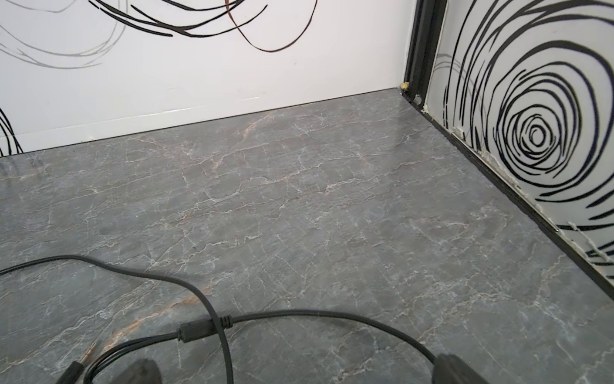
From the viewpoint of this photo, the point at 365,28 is 433 millimetres away.
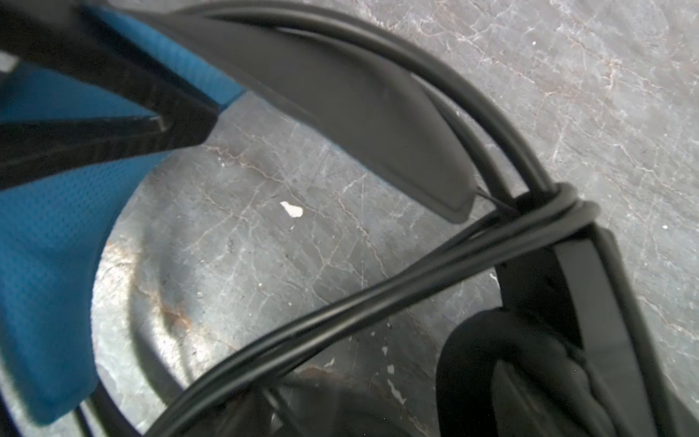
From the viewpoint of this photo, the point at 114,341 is 154 millimetres away.
